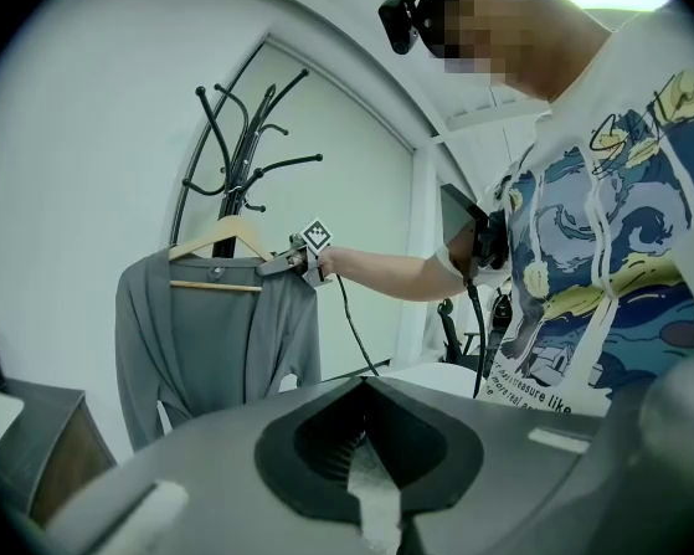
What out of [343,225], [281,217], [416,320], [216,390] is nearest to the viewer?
[216,390]

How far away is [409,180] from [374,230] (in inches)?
27.53

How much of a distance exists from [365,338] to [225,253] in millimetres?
1060

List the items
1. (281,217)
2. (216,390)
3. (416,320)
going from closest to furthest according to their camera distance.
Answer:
1. (216,390)
2. (281,217)
3. (416,320)

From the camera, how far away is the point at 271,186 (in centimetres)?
85.1

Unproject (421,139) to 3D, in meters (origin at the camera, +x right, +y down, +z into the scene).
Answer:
(0.639, -1.250, 1.400)

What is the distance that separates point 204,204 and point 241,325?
0.612 m

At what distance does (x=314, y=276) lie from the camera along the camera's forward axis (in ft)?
1.514

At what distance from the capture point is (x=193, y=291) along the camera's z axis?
1.062 ft

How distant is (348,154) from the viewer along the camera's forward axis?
1115 millimetres

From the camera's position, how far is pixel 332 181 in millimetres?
1058

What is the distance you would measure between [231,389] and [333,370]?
824 millimetres

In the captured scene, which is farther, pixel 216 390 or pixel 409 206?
pixel 409 206

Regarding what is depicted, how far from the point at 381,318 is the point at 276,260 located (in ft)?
3.538

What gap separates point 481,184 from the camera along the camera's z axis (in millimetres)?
2055

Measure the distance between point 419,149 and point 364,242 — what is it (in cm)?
114.1

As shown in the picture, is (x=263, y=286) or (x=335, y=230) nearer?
(x=263, y=286)

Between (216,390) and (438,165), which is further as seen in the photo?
(438,165)

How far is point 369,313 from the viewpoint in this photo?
1271 mm

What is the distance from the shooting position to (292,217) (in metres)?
0.929

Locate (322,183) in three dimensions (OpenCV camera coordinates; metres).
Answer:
(-0.147, -0.540, 1.019)

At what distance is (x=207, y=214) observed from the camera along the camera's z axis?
0.678 m

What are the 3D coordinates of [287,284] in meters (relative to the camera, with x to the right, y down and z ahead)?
(-0.144, 0.017, 0.446)
